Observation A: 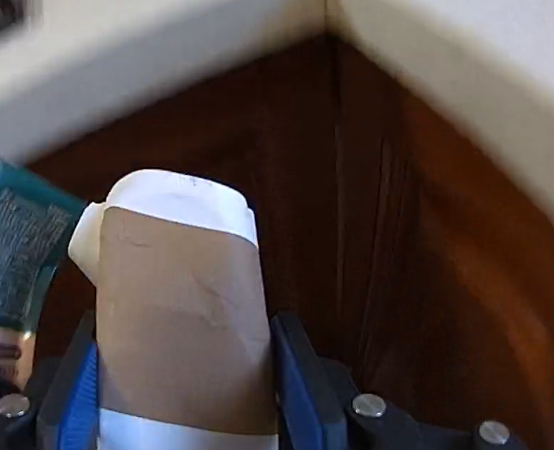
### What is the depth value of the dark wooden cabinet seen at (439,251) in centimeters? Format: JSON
{"answer_cm": 22.6}

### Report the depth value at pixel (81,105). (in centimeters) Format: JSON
{"answer_cm": 18.6}

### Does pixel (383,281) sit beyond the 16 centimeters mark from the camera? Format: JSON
{"answer": true}

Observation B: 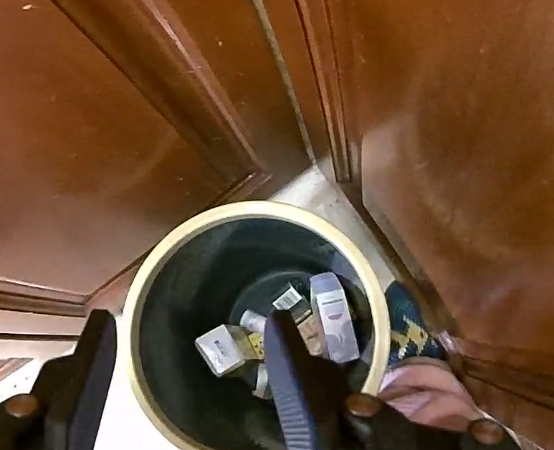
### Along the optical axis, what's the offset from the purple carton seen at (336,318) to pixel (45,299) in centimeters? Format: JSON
{"answer_cm": -8.2}

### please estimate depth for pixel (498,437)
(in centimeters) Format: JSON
{"answer_cm": 7.4}

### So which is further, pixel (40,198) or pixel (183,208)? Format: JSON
{"answer": "pixel (183,208)"}

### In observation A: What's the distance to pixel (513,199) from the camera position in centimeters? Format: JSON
{"answer_cm": 14.8}

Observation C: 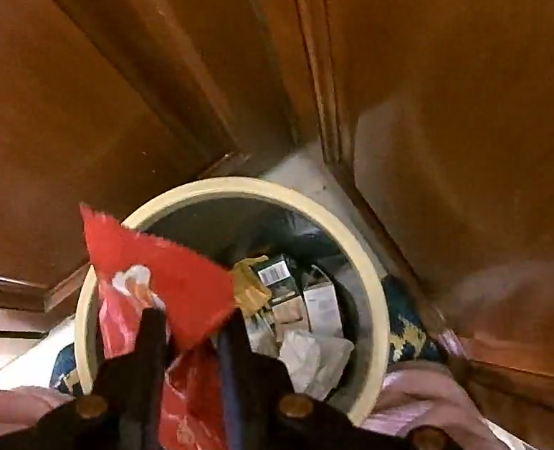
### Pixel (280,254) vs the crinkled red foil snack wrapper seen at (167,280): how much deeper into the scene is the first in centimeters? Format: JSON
{"answer_cm": 34.8}

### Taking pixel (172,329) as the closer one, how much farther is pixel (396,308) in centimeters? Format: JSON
{"answer_cm": 33.4}

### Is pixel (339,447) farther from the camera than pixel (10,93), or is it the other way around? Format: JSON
{"answer": "pixel (10,93)"}

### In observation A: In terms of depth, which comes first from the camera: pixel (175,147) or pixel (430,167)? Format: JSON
{"answer": "pixel (430,167)"}

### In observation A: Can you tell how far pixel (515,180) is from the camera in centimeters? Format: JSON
{"answer_cm": 14.2}

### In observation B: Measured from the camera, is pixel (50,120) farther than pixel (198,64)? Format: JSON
{"answer": false}

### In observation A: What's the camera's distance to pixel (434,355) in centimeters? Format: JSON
{"answer_cm": 28.6}

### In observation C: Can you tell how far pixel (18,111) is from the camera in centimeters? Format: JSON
{"answer_cm": 21.4}

